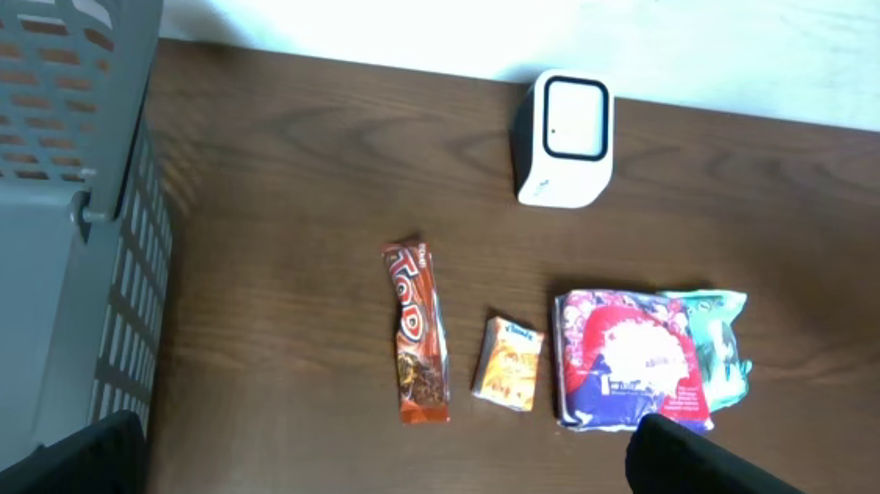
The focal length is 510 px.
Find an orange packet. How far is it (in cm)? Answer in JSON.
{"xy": [508, 363], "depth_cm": 45.6}
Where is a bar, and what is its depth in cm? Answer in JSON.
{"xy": [414, 352], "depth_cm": 45.6}
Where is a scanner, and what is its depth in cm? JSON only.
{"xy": [566, 136], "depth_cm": 51.0}
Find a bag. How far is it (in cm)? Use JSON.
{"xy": [629, 360], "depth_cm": 44.6}
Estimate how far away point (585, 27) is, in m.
0.523
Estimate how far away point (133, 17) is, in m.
0.233
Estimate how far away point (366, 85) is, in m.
0.575
